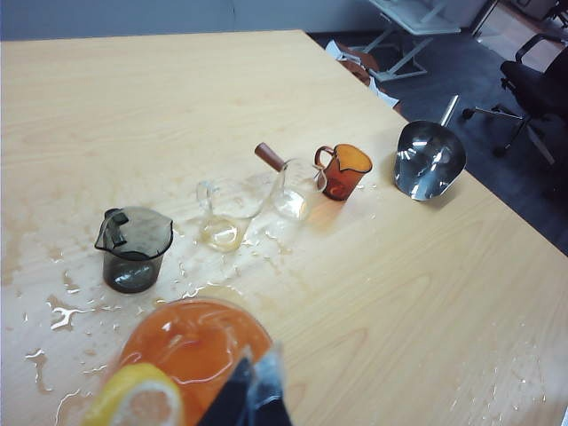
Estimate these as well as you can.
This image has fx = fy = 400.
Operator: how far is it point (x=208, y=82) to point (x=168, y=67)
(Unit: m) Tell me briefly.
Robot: ~0.064 m
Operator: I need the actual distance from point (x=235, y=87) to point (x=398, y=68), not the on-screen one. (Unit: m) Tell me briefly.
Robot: Approximately 2.779 m.
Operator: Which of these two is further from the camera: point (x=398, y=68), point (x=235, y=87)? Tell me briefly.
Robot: Looks like point (x=398, y=68).
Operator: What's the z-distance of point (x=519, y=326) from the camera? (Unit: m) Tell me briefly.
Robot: The camera is 0.545 m from point (x=519, y=326).
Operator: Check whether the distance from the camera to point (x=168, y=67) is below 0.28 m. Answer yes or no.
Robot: no
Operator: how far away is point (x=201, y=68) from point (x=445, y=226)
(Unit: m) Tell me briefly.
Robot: approx 0.473 m
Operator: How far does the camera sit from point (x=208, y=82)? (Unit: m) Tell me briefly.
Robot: The depth is 0.658 m.
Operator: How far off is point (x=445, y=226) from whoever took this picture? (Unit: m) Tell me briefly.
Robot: Roughly 0.634 m.
